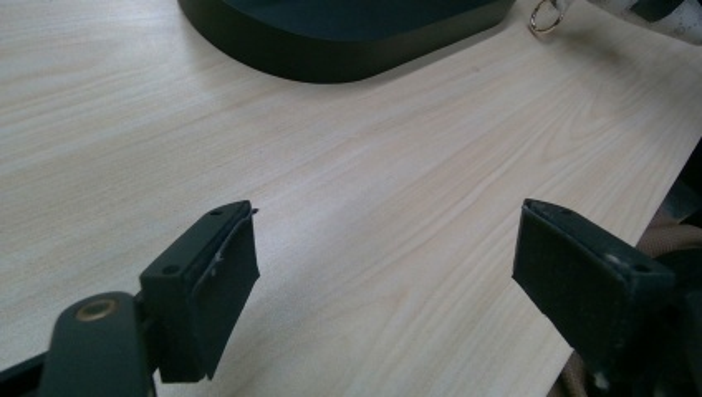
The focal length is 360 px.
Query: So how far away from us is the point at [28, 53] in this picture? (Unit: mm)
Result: It's 162 millimeters away.
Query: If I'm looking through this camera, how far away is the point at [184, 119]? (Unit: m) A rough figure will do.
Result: Estimated at 0.17 meters.
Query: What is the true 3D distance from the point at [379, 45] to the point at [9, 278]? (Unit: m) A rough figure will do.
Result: Close to 0.19 meters.
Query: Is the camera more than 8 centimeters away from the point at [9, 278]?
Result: Yes.
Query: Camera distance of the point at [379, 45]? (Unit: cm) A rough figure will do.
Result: 20 centimeters, roughly.
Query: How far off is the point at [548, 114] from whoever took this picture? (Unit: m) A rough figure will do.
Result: It's 0.25 meters away.
